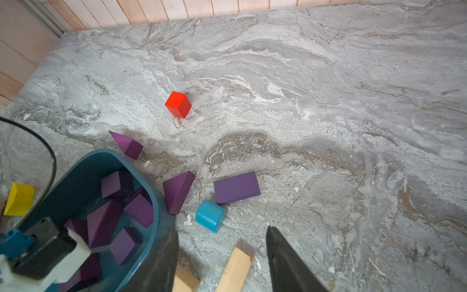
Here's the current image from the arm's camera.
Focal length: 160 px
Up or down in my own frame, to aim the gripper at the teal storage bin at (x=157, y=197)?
down
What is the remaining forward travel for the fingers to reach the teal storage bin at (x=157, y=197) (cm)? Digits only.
8.3
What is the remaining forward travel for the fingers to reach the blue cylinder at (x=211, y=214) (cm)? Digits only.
8.2
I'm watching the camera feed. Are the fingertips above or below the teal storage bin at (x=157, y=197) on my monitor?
Below
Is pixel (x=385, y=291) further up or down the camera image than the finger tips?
Down
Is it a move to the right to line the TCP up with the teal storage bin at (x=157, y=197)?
No
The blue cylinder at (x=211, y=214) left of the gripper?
Yes
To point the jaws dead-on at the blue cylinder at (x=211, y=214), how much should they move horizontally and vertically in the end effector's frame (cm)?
1.7 left / 7.6 down
